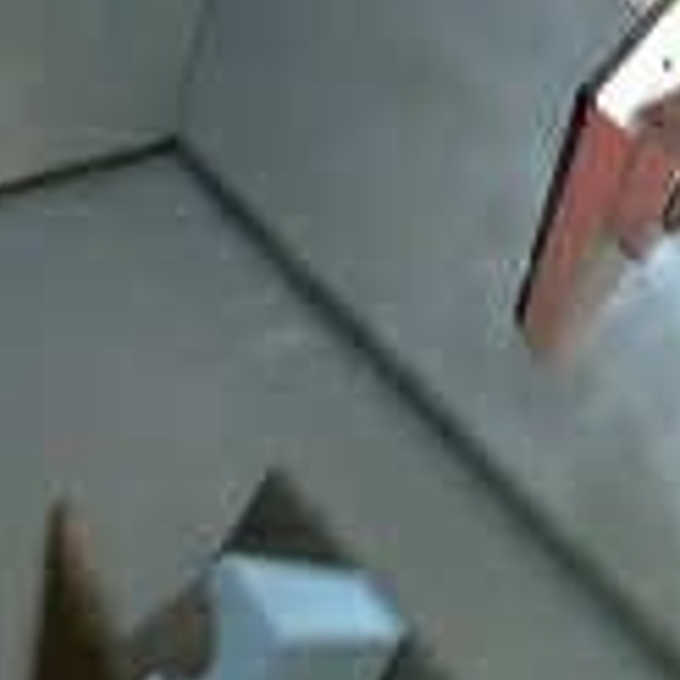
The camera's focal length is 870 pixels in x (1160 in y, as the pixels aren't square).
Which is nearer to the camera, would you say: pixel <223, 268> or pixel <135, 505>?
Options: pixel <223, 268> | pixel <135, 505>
pixel <135, 505>
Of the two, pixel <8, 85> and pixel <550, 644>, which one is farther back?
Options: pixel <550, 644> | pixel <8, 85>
pixel <8, 85>
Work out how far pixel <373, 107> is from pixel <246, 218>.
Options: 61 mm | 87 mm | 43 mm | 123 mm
87 mm
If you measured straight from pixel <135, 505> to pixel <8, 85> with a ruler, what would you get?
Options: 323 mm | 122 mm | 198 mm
198 mm
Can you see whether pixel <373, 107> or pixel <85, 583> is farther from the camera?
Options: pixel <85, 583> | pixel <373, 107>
pixel <373, 107>
